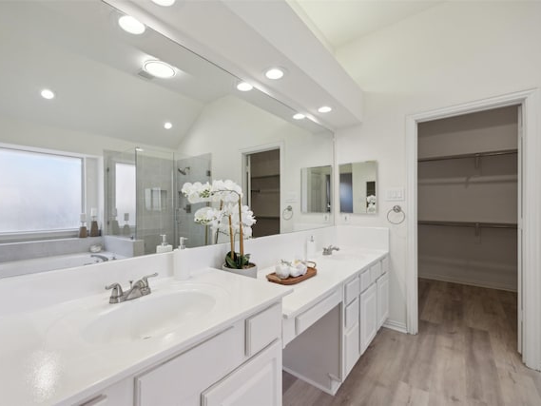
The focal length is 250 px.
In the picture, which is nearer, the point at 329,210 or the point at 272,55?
the point at 272,55

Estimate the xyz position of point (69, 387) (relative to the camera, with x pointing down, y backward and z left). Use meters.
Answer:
(0.36, -0.47, 0.39)

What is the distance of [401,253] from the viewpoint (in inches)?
96.6

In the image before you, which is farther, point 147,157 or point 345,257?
point 345,257

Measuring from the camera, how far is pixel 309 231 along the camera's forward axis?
7.81 ft

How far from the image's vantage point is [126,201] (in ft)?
3.74

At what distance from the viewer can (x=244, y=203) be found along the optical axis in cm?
173

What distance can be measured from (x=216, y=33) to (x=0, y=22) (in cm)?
82

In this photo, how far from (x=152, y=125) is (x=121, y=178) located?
0.33m

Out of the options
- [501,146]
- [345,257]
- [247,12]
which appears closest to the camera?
[247,12]

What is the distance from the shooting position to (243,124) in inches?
70.1

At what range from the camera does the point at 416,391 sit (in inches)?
66.6

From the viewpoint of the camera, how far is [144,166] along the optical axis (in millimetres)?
1228

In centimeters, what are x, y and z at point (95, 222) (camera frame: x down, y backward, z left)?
(8, -103, 75)

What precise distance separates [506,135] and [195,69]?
3.95 meters

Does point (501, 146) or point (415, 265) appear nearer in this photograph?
point (415, 265)

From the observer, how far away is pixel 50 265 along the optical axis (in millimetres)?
902

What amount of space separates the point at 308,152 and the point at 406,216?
3.64ft

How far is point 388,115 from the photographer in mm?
2523

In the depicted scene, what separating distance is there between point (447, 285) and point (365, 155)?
2557 millimetres

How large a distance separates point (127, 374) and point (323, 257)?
6.38 feet

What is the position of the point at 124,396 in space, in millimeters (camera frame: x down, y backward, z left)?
(445, -558, 338)

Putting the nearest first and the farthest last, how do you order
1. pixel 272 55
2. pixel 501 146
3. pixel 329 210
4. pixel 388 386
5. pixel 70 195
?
pixel 70 195 → pixel 272 55 → pixel 388 386 → pixel 329 210 → pixel 501 146
